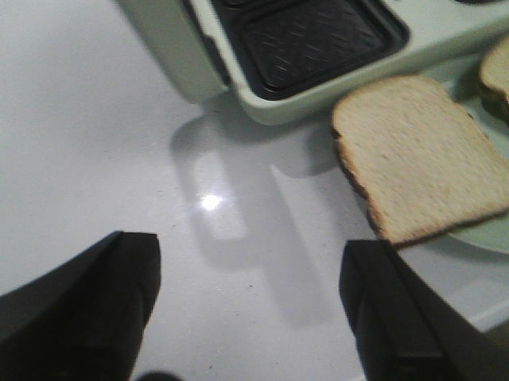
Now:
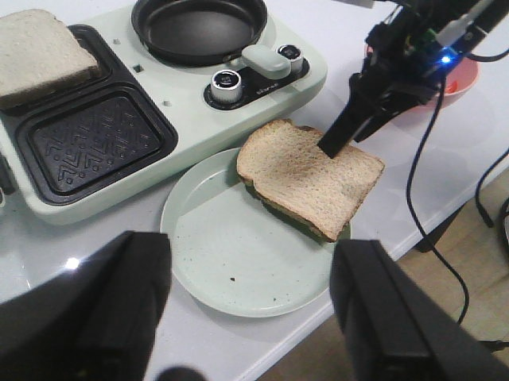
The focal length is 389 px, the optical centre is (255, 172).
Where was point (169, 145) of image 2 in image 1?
[396, 43]
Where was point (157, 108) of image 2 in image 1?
[385, 3]
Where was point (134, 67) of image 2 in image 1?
out of view
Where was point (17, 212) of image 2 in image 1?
[218, 113]
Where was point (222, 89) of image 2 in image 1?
out of view
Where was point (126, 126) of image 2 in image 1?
[344, 23]
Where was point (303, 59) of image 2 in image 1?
out of view
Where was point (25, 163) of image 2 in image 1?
[237, 55]
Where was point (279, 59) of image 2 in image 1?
out of view
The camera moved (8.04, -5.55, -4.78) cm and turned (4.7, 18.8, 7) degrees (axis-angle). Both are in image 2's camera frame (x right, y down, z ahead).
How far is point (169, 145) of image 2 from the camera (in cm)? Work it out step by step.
In image 1: (396, 43)
Lens distortion: small
Corrected for the turn = (396, 43) rotated by (-4.7, -18.8, -7) degrees = (248, 76)
Parallax in x = 248 - 169 = 79 px
Pixels from centre = 248 - 255 = -7 px
Depth = (focal length × move right - pixels from centre × move ahead) / parallax = (389 × 8.04 - (-7) × (-4.78)) / 79 = (3127.56 - 33.46) / 79 = 3094.1 / 79 = 39.2 cm
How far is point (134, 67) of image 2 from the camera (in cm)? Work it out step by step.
In image 1: out of view, so can't triangulate
Depth ≈ 45.1 cm
